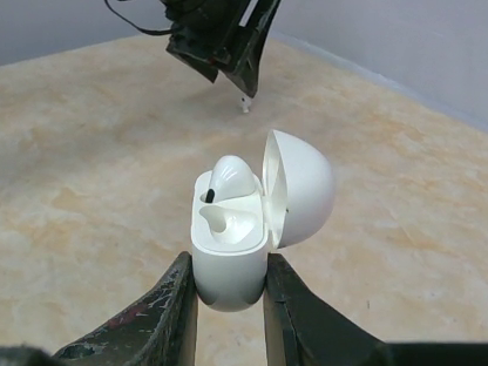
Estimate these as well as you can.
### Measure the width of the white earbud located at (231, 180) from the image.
about 13 millimetres

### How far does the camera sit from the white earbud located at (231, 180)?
about 136 millimetres

